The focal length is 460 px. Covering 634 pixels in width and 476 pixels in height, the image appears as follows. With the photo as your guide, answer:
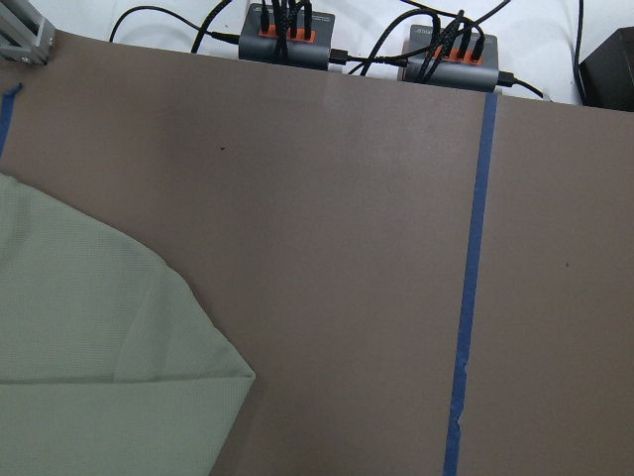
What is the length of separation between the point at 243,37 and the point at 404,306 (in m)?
0.32

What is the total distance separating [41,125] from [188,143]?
0.411ft

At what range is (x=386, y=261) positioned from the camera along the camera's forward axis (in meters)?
0.37

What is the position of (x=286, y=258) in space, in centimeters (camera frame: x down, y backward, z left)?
(1.8, -36.8, 2.5)

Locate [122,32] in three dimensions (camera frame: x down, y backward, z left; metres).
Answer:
(-0.223, -0.500, 0.214)

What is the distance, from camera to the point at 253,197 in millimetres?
375

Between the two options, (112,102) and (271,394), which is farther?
(112,102)

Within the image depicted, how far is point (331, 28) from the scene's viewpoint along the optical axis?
0.48m

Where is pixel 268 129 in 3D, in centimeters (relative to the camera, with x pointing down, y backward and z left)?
(-9.0, -38.4, 4.1)

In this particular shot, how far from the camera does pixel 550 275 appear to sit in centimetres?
36.6

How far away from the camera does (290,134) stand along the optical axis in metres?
0.38

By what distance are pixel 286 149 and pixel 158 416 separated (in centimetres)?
23.3

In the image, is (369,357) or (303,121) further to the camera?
(303,121)

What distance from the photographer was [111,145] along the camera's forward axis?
1.250 ft

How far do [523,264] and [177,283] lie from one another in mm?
277

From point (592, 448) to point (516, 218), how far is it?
184 millimetres

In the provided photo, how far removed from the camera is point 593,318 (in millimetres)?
361

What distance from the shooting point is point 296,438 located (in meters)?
0.35

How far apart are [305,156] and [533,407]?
0.873ft

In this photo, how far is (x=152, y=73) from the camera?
1.279 ft

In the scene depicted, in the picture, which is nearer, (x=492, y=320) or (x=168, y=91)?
(x=492, y=320)
